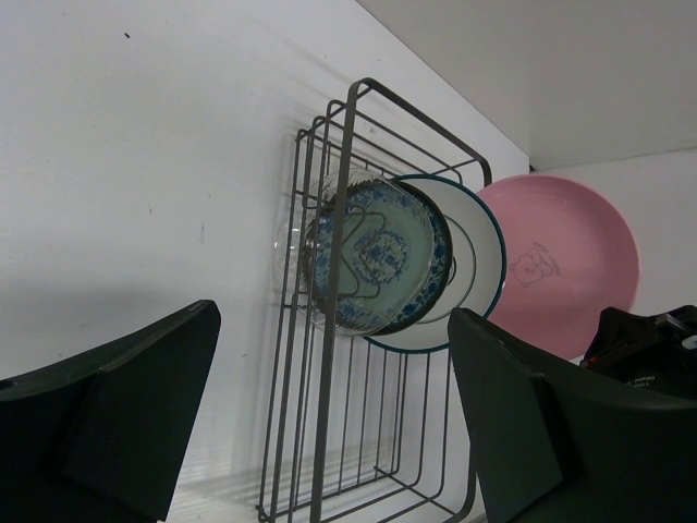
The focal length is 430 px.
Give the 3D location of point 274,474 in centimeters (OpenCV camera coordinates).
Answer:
(-7.1, 20.0, 40.7)

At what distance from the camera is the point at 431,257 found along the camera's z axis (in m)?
0.378

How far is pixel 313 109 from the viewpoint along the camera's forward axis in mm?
457

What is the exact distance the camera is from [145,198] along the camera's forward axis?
32.7 centimetres

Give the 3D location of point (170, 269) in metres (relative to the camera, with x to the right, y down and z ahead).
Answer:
(-0.142, 0.003, 0.340)

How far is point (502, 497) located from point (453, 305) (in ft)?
1.080

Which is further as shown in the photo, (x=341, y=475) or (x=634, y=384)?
(x=341, y=475)

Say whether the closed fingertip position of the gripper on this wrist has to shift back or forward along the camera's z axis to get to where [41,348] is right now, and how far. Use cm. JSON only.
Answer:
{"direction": "forward", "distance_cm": 12.6}

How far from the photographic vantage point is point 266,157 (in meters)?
0.411

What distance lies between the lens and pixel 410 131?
587mm

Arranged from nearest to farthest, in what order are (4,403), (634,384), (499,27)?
(4,403) < (634,384) < (499,27)

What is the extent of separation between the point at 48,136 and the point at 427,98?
48.9 cm

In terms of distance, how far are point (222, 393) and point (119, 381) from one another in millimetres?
305

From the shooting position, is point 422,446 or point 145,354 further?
point 422,446

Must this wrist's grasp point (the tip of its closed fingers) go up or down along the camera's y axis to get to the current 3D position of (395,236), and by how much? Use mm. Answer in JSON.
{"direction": "up", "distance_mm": 43}

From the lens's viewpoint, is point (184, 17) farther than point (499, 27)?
No

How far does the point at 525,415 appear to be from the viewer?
85mm

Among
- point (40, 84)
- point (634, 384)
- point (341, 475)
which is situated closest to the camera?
point (40, 84)

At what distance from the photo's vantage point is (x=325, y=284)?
414 mm

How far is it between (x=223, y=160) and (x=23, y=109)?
145 millimetres

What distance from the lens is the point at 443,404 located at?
0.643 metres

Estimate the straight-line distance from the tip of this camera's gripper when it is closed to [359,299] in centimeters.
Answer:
24.3

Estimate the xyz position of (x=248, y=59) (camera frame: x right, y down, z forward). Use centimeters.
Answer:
(-9.4, -19.3, 39.8)

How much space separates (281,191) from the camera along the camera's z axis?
1.392ft

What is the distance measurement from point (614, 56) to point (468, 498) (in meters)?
0.592

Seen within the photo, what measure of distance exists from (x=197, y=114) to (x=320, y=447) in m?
0.286

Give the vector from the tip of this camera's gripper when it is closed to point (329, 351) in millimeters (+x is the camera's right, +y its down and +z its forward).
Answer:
(-8, 48, 172)
